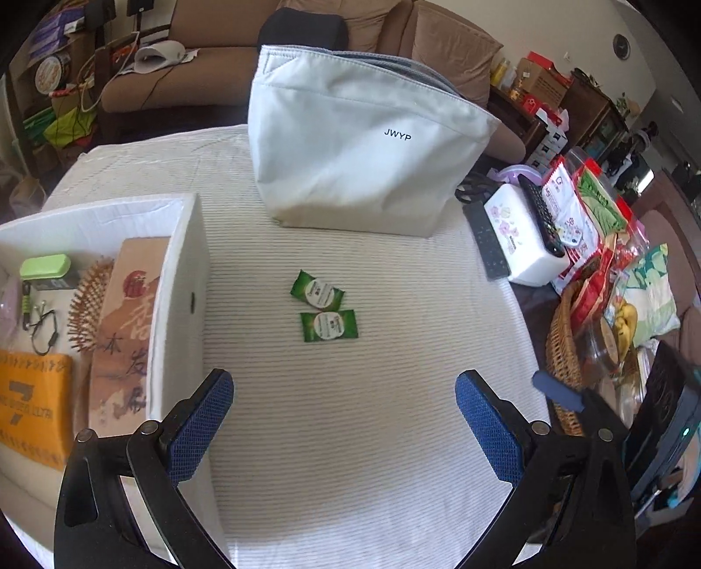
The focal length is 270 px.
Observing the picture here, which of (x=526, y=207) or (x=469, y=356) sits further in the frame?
(x=526, y=207)

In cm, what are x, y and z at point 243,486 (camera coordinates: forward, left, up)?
(17.8, 8.9, -17.3)

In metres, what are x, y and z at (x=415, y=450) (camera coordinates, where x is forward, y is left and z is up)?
(0.235, -0.072, -0.164)

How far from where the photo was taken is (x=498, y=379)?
30.2cm

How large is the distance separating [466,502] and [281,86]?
0.48 m

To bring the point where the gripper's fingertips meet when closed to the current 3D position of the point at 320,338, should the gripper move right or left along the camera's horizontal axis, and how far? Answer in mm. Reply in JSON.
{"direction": "left", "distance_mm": 24}

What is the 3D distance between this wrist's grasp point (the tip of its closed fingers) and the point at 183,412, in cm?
8.0

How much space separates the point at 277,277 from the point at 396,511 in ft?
0.92

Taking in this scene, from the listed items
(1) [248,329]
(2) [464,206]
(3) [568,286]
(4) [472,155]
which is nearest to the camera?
(1) [248,329]

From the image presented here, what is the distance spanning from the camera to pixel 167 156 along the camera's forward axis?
337mm

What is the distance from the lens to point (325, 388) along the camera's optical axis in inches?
9.70

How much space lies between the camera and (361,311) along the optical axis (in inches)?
11.75

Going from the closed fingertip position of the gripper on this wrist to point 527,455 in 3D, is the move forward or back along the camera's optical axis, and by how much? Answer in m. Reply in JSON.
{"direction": "back", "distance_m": 0.078}

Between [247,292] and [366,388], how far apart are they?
6.19 inches

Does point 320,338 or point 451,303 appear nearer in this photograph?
point 320,338

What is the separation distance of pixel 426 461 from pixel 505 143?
1.32m

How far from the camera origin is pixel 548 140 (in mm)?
1232

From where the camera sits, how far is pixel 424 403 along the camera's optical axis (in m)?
0.26

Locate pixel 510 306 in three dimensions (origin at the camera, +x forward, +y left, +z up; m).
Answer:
(0.372, -0.264, -0.026)

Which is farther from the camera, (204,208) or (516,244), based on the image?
(516,244)

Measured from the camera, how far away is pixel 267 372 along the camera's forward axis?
0.24m

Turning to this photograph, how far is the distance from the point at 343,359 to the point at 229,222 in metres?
0.21

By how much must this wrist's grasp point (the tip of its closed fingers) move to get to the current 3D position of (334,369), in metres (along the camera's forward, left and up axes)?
(0.127, 0.010, -0.043)

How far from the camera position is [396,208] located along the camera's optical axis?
0.33 meters

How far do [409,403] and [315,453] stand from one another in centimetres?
11.0

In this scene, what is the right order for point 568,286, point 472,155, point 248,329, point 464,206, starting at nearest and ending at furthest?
1. point 248,329
2. point 472,155
3. point 568,286
4. point 464,206

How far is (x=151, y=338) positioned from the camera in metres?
0.13
